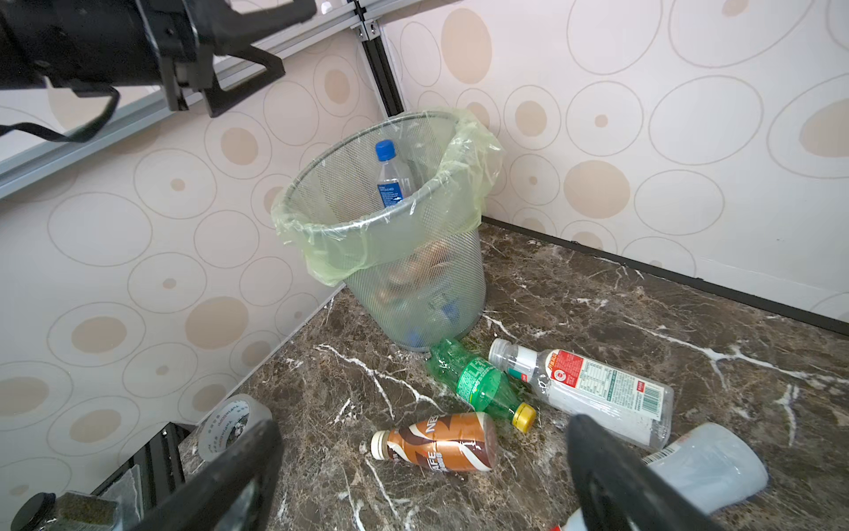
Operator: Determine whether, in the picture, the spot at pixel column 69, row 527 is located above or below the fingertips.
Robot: Below.
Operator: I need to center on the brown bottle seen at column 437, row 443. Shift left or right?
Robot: right
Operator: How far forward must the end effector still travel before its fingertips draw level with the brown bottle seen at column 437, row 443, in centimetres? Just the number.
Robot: 16.5
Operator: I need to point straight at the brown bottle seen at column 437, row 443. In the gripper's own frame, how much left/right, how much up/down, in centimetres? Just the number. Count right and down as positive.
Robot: (1.6, 24.8)
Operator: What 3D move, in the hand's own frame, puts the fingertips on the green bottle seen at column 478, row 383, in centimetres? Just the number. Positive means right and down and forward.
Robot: (7.0, 21.3, 21.7)
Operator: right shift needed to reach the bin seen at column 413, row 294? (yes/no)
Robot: No.
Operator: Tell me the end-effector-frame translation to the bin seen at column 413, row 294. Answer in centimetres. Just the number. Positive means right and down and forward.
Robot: (-1.6, 14.2, 30.5)
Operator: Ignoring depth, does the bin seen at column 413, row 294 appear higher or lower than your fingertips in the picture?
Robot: Higher.
